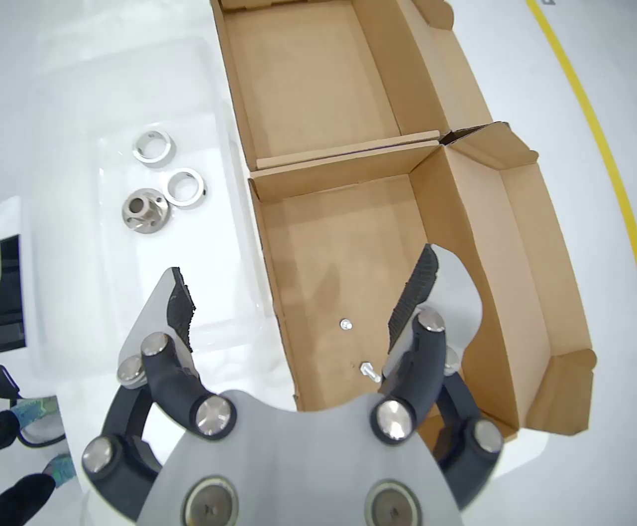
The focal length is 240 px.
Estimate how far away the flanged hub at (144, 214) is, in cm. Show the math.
Physical span ≈ 5.5 cm
Edge pixels: (136, 231), (156, 190)
Apparent span = √((156 − 136)² + (231 − 190)²) = 46 px
Depth = focal length × physical span / apparent span = 240 × 5.5 / 46 = 28.7 cm
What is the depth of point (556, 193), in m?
0.503
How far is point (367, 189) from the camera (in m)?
0.314
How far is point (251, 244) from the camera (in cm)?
29.5
